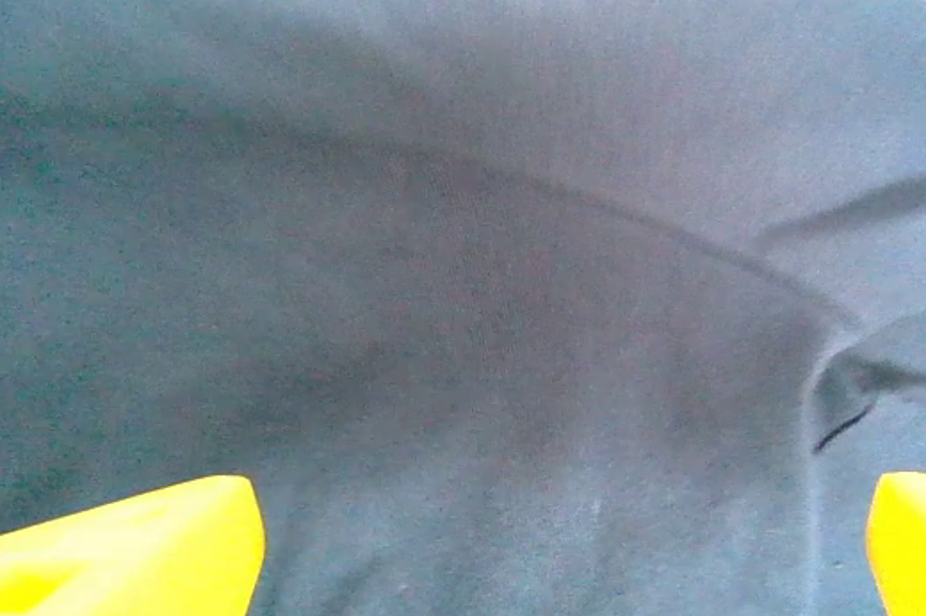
Tell me how much farther the gripper must advance to line up with the cloth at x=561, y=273.
Answer: About 0.070 metres.
